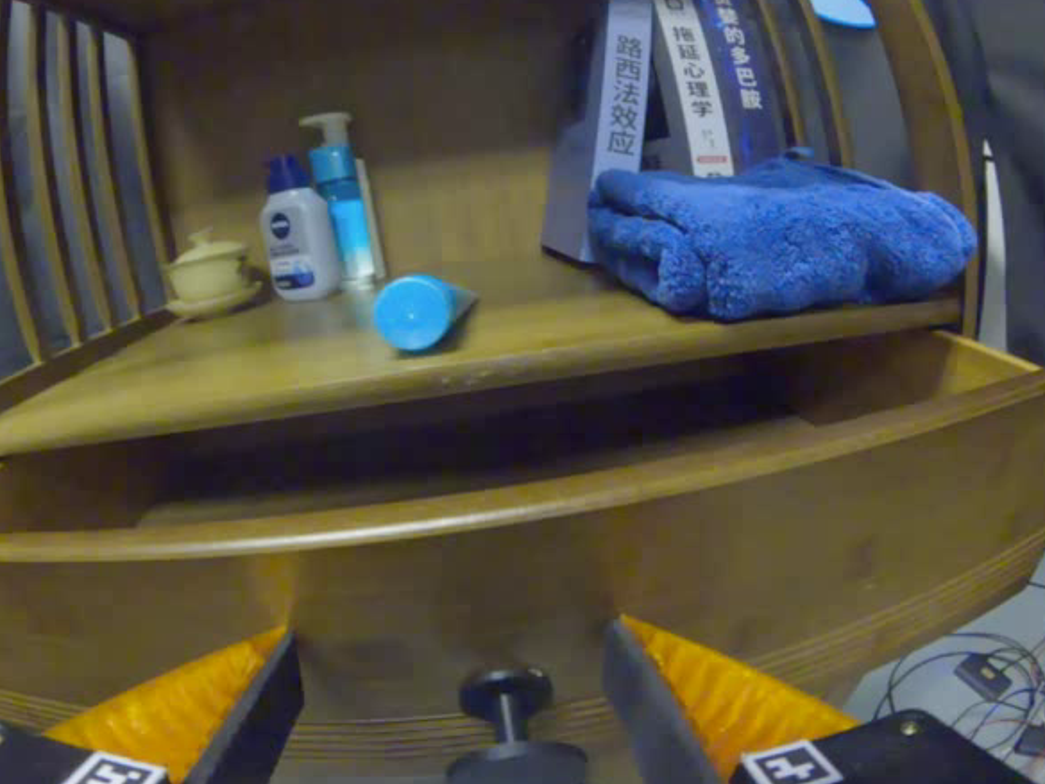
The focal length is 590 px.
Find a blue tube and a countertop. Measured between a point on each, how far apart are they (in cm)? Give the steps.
Blue tube: at (421, 312), depth ≈ 22.9 cm
Countertop: at (299, 373), depth ≈ 24.5 cm
Gap in the image plane ≈ 5.9 cm
Depth gap = 24.5 - 22.9 = 1.6 cm
Distance = √(gap in the image plane² + depth gap²) = √(5.9² + 1.6²) = 6.1 cm
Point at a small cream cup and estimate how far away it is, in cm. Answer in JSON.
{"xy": [212, 272], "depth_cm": 44.6}
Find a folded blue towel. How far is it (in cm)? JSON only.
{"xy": [779, 231], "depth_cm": 19.3}
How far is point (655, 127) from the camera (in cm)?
37.4
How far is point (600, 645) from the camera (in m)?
0.143
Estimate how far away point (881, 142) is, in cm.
24.4
